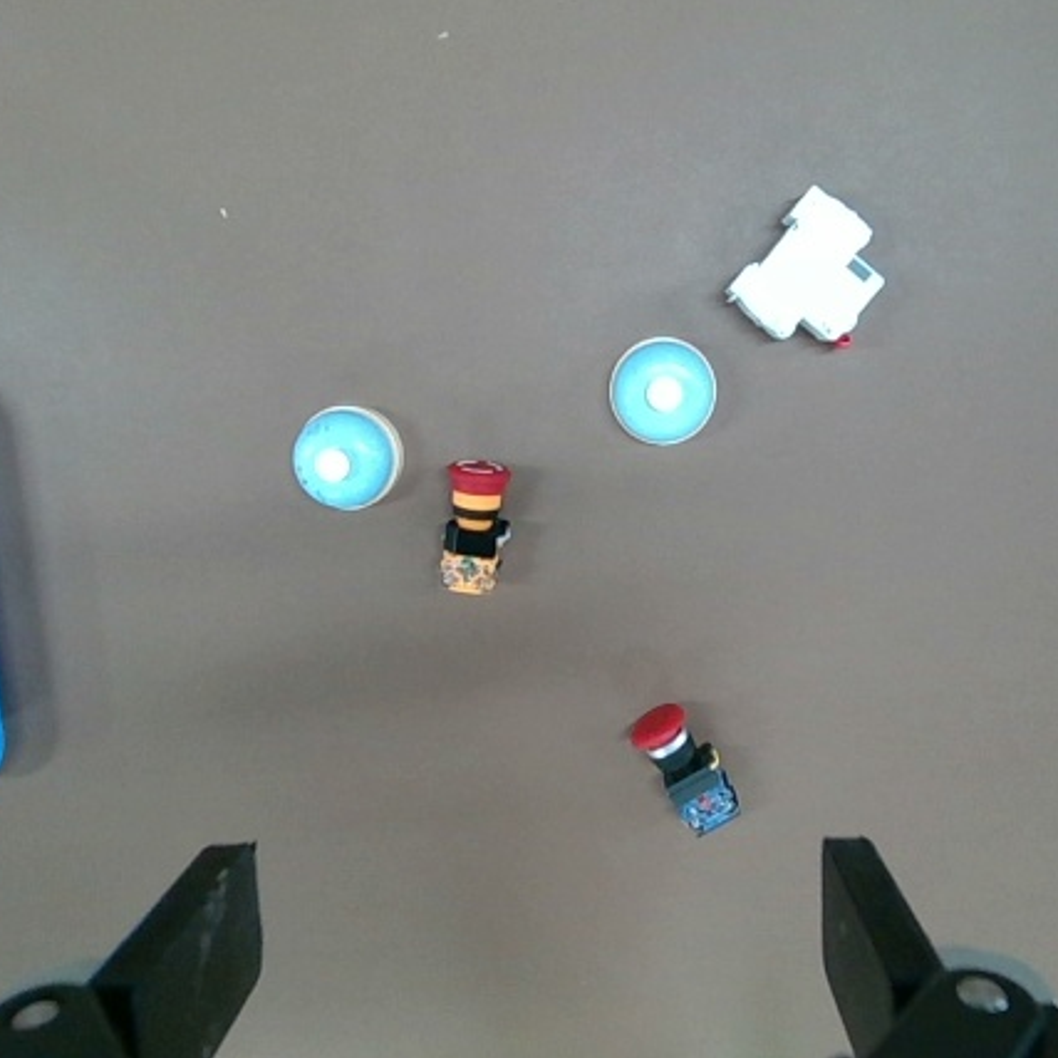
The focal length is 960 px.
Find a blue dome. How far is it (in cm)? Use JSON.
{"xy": [345, 449], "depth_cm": 55.5}
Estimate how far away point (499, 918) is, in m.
0.646
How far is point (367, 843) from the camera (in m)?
0.639
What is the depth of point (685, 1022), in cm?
65.5
